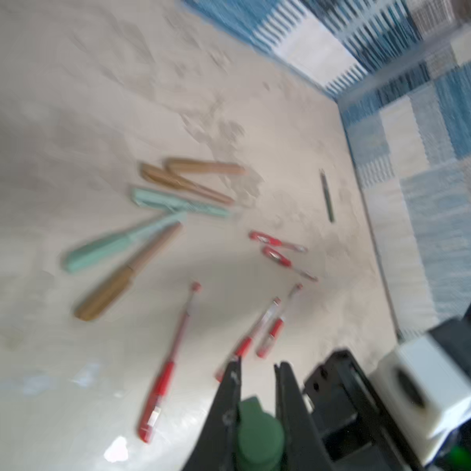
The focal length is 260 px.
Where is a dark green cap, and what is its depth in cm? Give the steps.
Position in the image: (259, 432)
Edges: (237, 433), (283, 433)
Size in pixels = 283 - 237 = 46 px
True size ~ 1.2 cm
Depth = focal length * true size / size in pixels = 260 * 1.2 / 46 = 6.8 cm
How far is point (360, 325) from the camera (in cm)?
61.9
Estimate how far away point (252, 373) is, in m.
0.361
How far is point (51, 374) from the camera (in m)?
0.216
